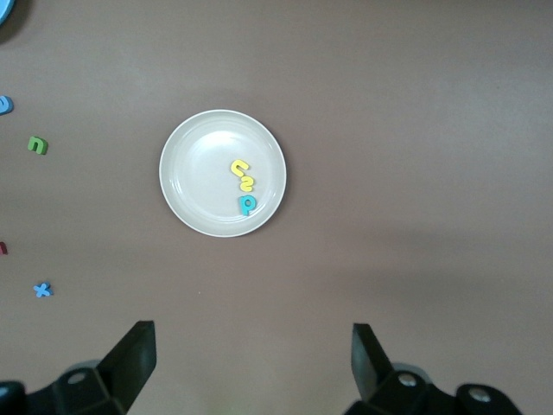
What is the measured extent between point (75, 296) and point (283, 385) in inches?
16.15

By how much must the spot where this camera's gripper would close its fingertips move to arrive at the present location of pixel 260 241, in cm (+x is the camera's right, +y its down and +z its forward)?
(-2.0, -0.5, 40.0)

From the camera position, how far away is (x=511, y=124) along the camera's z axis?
0.517m

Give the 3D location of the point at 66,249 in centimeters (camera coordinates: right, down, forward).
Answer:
(-36.8, 7.1, 57.7)

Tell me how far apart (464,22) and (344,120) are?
224 millimetres

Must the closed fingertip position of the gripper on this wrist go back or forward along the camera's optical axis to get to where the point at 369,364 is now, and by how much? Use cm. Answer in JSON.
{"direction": "back", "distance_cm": 4.5}

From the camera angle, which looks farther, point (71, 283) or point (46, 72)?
point (71, 283)

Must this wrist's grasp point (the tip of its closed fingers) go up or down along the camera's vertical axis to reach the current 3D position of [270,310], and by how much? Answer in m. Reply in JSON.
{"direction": "down", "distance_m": 0.119}

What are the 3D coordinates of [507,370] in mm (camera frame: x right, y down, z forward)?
(411, 290, 594)

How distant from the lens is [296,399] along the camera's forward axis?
0.619m

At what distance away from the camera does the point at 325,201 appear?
548mm

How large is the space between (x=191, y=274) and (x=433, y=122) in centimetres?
46.9

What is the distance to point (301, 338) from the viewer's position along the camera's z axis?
0.595 m

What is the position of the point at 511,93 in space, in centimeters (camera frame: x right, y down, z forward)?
(35.7, -17.7, 50.9)

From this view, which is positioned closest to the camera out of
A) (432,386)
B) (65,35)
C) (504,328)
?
(432,386)

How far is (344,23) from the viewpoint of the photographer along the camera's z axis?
0.497 metres

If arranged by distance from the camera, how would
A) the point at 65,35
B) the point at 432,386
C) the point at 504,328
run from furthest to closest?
1. the point at 504,328
2. the point at 65,35
3. the point at 432,386

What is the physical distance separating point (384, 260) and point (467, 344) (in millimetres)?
221

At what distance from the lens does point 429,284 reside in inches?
22.43

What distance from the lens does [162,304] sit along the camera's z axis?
0.591 meters

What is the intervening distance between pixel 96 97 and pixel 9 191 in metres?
0.224

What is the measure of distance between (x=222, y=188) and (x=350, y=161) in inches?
8.28

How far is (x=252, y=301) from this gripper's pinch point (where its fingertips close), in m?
0.435

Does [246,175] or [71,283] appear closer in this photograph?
[246,175]

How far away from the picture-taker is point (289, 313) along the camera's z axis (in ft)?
1.926

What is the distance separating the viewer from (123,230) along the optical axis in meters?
0.568

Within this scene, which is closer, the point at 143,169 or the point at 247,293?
the point at 143,169
